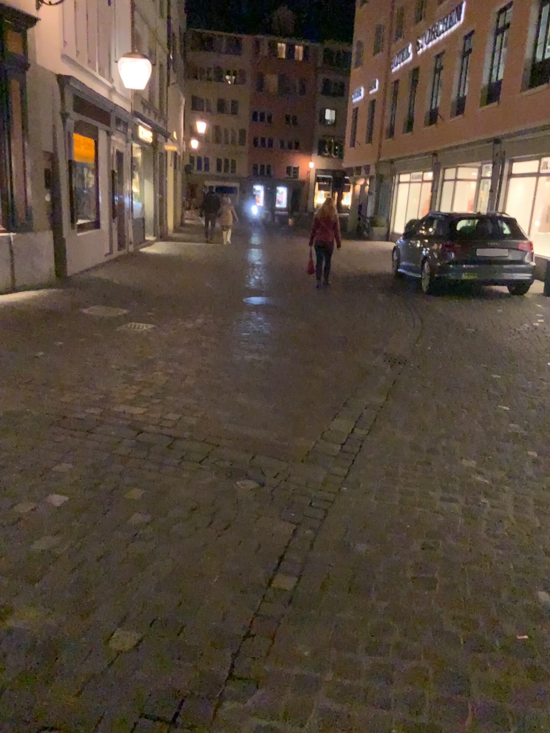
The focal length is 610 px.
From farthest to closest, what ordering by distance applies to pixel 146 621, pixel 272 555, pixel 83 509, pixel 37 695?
pixel 83 509 > pixel 272 555 > pixel 146 621 > pixel 37 695

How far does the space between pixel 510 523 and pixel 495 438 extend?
1.20 metres

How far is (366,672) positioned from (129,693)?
2.34ft

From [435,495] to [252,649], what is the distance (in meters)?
1.42

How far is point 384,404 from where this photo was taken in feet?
14.7

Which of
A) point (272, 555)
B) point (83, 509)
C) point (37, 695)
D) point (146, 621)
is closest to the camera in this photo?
point (37, 695)

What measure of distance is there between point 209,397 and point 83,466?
1353 mm

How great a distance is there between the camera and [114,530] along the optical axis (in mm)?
2572

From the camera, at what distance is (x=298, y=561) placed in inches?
97.0

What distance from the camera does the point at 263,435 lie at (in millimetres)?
3754

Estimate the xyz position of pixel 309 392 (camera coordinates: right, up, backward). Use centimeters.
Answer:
(27, -26, -463)

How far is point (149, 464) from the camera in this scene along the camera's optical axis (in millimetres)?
3225

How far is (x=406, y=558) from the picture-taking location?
8.16 ft

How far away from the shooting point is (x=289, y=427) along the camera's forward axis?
393 centimetres

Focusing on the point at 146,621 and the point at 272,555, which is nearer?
the point at 146,621

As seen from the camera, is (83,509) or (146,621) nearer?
(146,621)

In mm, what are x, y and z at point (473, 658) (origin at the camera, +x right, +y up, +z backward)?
(628, -949, -1926)

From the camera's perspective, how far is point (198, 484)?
3.06 meters

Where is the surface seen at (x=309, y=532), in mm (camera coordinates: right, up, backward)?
(157, -769, -2691)

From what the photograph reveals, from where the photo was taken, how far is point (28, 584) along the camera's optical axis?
218 cm

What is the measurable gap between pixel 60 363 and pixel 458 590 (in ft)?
12.1

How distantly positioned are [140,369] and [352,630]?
3.24m

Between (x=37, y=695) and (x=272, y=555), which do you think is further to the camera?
(x=272, y=555)
